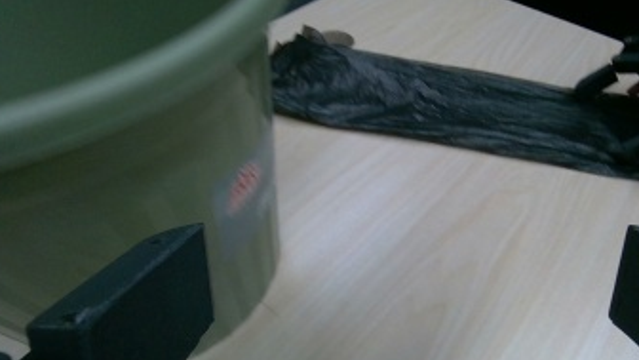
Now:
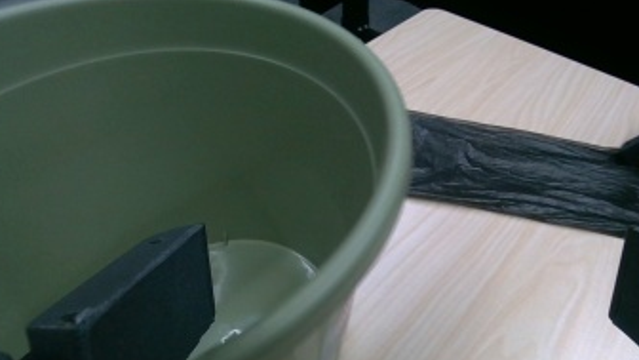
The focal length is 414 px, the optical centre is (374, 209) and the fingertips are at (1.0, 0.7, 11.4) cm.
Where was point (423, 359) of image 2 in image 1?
[359, 276]
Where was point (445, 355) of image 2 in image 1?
[383, 273]
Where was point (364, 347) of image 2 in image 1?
[300, 265]
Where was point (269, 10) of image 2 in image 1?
out of view
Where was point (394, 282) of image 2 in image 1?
[337, 207]
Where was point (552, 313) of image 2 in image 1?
[494, 236]
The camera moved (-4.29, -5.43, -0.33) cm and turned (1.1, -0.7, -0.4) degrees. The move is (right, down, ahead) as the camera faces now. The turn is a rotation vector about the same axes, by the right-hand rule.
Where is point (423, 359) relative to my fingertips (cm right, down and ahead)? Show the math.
Same point in image 1: (359, 276)
Lens distortion: small
Without the rotation = (359, 276) rotated by (-1.1, 0.7, 0.4) degrees = (364, 284)
Disparity in y = 284 - 359 = -75 px
Pixels from centre = 284 - 209 = 75 px
Depth = (focal length * move down - pixels from centre * move ahead) / disparity = (414 * (-5.43) - 75 * (-0.33)) / (-75) = (-2248.02 - (-24.75)) / (-75) = -2223.27 / (-75) = 29.6 cm
Right of the camera = (x - centre x) * depth / focal length = (423 - 374) * 29.6 / 414 = 3.5 cm
Down from the camera = (y - centre y) * depth / focal length = (359 - 209) * 29.6 / 414 = 10.7 cm
From the fingertips = (right, down, depth) - fingertips = (3.5, 10.7, 29.6) - (1.0, 0.7, 11.4) = (2.5, 10.0, 18.2) cm
Between the fingers? no
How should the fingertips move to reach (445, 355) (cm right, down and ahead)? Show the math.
Same point in image 1: (383, 273)
Lens distortion: small
Without the rotation = (383, 273) rotated by (-1.1, 0.7, 0.4) degrees = (388, 281)
Disparity in y = 281 - 355 = -74 px
Pixels from centre = 281 - 209 = 72 px
Depth = (focal length * move down - pixels from centre * move ahead) / disparity = (414 * (-5.43) - 72 * (-0.33)) / (-74) = (-2248.02 - (-23.76)) / (-74) = -2224.26 / (-74) = 30.1 cm
Right of the camera = (x - centre x) * depth / focal length = (445 - 374) * 30.1 / 414 = 5.2 cm
Down from the camera = (y - centre y) * depth / focal length = (355 - 209) * 30.1 / 414 = 10.6 cm
From the fingertips = (right, down, depth) - fingertips = (5.2, 10.6, 30.1) - (1.0, 0.7, 11.4) = (4.2, 9.9, 18.7) cm
Between the fingers? no
